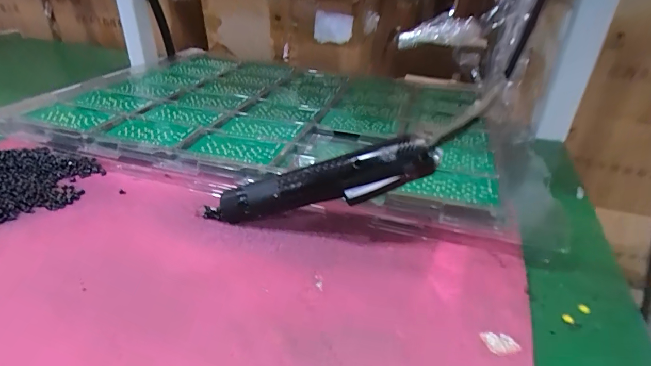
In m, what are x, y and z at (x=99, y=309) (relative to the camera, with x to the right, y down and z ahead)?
(-0.163, 0.091, 0.277)

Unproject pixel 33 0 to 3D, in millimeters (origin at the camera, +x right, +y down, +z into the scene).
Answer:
(-1063, -665, 1396)

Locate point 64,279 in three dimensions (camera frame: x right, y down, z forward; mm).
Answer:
(-200, 74, 295)

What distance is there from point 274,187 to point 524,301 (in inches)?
8.77

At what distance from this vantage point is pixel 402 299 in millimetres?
287

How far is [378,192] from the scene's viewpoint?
1.062 feet

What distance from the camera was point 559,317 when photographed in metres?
0.289

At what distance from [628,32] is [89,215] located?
112.9cm

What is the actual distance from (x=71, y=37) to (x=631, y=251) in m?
2.045

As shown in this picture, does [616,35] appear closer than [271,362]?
No

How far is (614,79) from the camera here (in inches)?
39.29

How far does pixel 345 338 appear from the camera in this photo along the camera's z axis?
0.849 feet

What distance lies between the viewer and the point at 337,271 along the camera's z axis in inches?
12.31

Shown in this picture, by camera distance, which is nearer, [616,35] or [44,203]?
[44,203]

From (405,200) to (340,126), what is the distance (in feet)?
0.621

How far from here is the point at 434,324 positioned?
26.8cm

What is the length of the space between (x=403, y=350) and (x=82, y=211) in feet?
1.076

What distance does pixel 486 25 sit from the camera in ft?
3.960

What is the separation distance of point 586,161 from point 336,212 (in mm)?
1088

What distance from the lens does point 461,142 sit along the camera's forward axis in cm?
48.0

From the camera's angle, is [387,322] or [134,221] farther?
[134,221]

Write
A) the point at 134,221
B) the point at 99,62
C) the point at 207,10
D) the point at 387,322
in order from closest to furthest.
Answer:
the point at 387,322
the point at 134,221
the point at 207,10
the point at 99,62

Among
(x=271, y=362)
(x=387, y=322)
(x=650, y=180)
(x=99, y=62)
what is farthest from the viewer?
(x=99, y=62)
